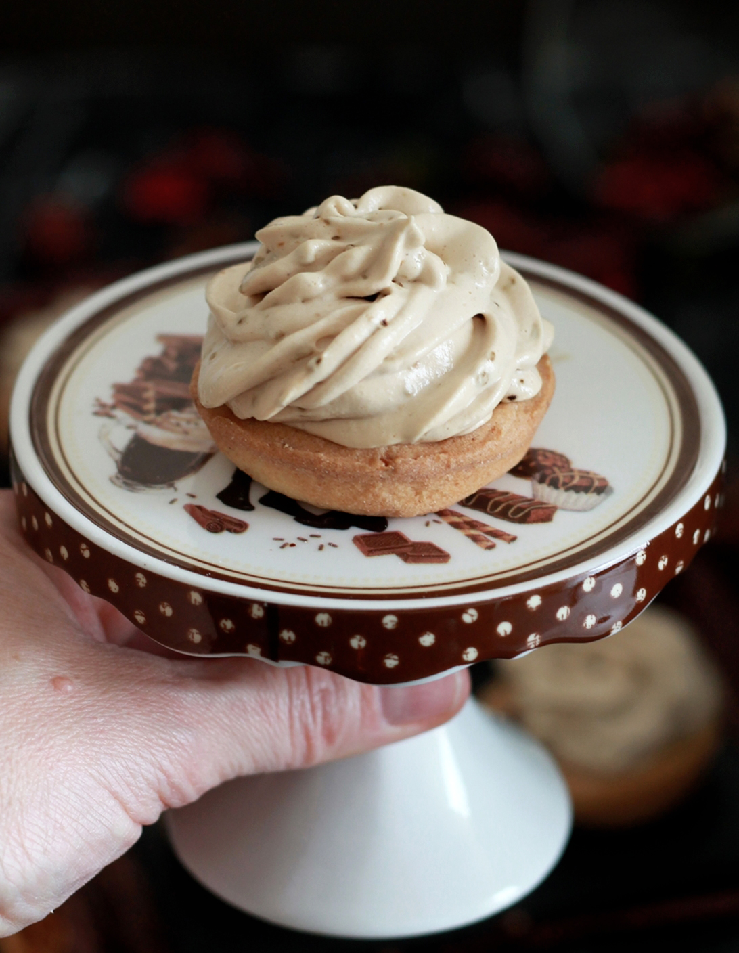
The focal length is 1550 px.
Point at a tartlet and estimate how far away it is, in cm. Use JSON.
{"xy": [380, 466], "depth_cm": 31.2}
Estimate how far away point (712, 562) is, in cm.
53.2
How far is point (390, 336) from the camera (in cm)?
30.6
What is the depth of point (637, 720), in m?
0.475
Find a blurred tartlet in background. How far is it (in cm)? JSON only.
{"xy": [619, 715], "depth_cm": 47.9}
